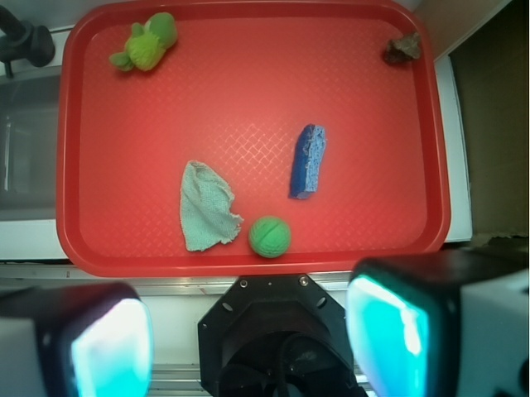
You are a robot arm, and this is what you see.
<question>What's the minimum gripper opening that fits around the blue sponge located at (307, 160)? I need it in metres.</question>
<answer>Probably around 0.027 m.</answer>
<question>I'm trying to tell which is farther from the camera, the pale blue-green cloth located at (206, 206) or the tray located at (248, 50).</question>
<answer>The tray is the farther one.</answer>
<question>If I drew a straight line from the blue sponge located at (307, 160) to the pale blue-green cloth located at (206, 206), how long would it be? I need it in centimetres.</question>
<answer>They're about 10.3 cm apart.</answer>
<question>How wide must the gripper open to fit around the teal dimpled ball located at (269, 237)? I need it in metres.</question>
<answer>Around 0.040 m across.</answer>
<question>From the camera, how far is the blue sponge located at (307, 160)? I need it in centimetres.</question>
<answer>It's roughly 25.8 cm from the lens.</answer>
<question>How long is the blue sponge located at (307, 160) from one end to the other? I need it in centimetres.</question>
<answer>It comes to about 7.3 cm.</answer>
